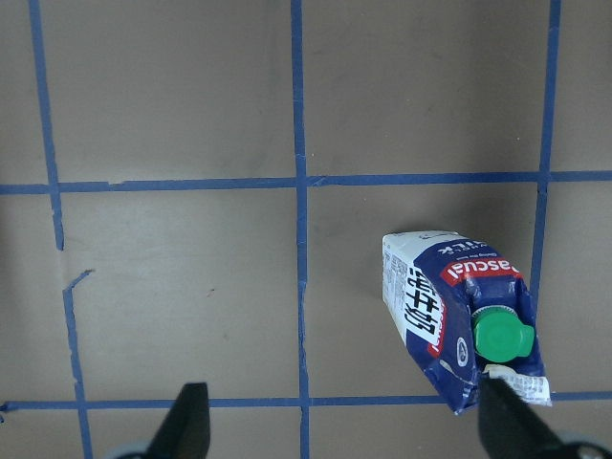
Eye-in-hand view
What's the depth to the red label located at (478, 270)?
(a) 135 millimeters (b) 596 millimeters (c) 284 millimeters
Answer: (c)
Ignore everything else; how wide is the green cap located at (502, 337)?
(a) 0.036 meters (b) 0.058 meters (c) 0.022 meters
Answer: (a)
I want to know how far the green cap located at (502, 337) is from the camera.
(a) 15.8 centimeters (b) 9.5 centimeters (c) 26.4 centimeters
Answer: (c)
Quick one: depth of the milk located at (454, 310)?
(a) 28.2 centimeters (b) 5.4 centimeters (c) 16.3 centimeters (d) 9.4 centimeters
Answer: (a)
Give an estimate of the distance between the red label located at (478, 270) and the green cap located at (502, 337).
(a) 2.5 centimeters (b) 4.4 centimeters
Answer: (b)
